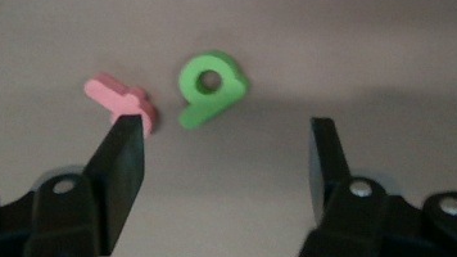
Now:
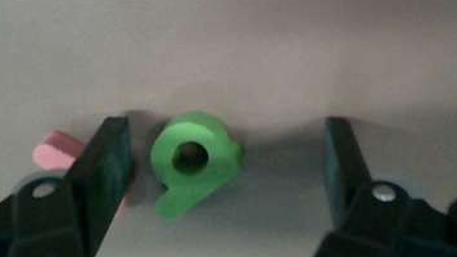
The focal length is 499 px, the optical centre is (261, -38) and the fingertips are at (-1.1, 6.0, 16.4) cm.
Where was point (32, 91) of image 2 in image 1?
[89, 29]
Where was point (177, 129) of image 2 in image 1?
[200, 60]
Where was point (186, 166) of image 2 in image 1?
[205, 88]
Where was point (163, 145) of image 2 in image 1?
[188, 72]
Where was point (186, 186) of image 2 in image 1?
[204, 103]
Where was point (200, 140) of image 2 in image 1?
[217, 69]
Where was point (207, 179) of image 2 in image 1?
[221, 98]
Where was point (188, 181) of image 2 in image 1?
[206, 99]
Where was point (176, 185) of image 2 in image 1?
[196, 102]
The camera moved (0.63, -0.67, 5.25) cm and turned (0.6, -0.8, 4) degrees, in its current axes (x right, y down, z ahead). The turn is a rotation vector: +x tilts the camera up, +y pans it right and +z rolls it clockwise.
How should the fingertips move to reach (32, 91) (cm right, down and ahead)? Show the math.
Same point in image 1: (89, 29)
Lens distortion: small
Without the rotation = (89, 29) rotated by (-0.6, 0.8, -4) degrees = (102, 46)
Disparity in x = 102 - 32 = 70 px
Pixels from centre = 102 - 261 = -159 px
Depth = (focal length × move right - pixels from centre × move ahead) / disparity = (499 × 0.63 - (-159) × 5.25) / 70 = (314.37 - (-834.75)) / 70 = 1149.12 / 70 = 16.4 cm
Right of the camera = (x - centre x) × depth / focal length = (32 - 261) × 16.4 / 499 = -7.5 cm
Down from the camera = (y - centre y) × depth / focal length = (91 - (-38)) × 16.4 / 499 = 4.2 cm
From the fingertips = (right, down, depth) - fingertips = (-7.5, 4.2, 16.4) - (-1.1, 6.0, 16.4) = (-6.4, -1.8, 0.0) cm
Between the fingers? no
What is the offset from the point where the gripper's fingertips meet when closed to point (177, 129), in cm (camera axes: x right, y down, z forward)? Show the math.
Same point in image 1: (200, 60)
Lens distortion: small
Without the rotation = (200, 60) rotated by (-0.6, 0.8, -4) degrees = (214, 69)
Disparity in y = 69 - 129 = -60 px
Pixels from centre = 69 - (-38) = 107 px
Depth = (focal length × move down - pixels from centre × move ahead) / disparity = (499 × (-0.67) - 107 × 5.25) / (-60) = (-334.33 - 561.75) / (-60) = -896.08 / (-60) = 14.9 cm
Right of the camera = (x - centre x) × depth / focal length = (177 - 261) × 14.9 / 499 = -2.5 cm
Down from the camera = (y - centre y) × depth / focal length = (129 - (-38)) × 14.9 / 499 = 5.0 cm
From the fingertips = (right, down, depth) - fingertips = (-2.5, 5.0, 14.9) - (-1.1, 6.0, 16.4) = (-1.4, -1.0, -1.5) cm
Between the fingers? maybe
